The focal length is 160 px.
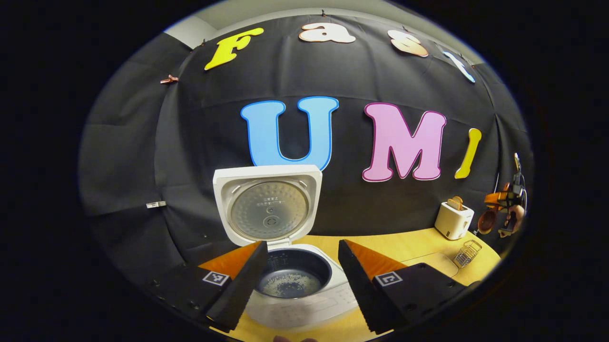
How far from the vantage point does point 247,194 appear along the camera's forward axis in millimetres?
296

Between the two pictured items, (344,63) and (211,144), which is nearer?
(344,63)

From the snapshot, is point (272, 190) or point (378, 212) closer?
point (272, 190)

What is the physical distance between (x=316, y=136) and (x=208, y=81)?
546 mm

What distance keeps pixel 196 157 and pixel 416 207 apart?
39.35 inches

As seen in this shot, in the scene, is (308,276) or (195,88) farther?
(195,88)

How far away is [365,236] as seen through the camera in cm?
63.0

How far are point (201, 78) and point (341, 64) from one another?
1.946 feet

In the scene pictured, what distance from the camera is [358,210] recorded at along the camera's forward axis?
1.850 ft

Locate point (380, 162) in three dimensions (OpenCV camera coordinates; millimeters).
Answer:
(257, -52, 468)

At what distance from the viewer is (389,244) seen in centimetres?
53.9

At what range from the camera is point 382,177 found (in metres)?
0.490

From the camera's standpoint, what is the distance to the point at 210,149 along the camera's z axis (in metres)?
0.527

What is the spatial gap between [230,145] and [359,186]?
50.1cm

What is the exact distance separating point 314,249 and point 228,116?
582 mm

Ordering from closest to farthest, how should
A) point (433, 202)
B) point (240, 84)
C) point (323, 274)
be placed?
point (323, 274) → point (240, 84) → point (433, 202)

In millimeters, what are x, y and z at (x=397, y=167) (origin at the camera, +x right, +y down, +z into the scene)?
(327, -34, 466)

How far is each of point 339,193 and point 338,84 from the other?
430 millimetres

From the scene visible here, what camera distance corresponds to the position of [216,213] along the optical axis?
643 mm

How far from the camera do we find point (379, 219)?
57.6 centimetres

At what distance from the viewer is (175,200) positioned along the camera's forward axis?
53.0 centimetres

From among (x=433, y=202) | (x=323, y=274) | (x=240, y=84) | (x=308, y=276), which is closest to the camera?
(x=323, y=274)

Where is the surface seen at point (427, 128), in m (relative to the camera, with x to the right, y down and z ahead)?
(0.433, -0.193, 0.382)
